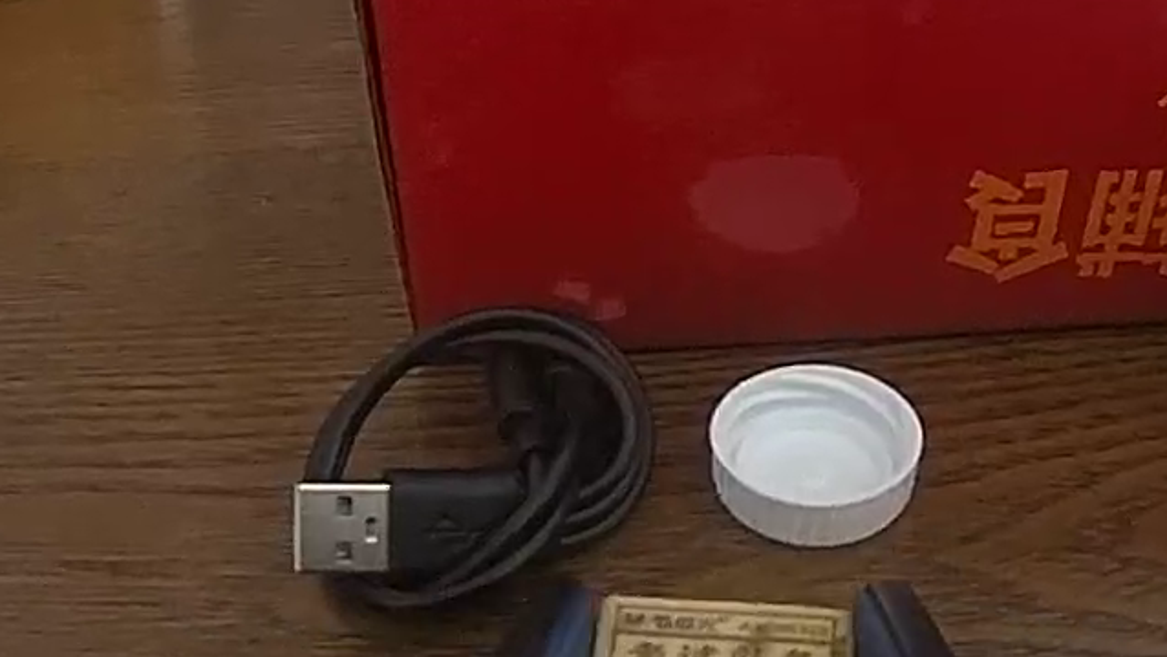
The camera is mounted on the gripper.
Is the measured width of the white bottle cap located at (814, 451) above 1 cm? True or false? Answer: true
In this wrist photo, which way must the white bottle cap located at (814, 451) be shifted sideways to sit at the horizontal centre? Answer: left
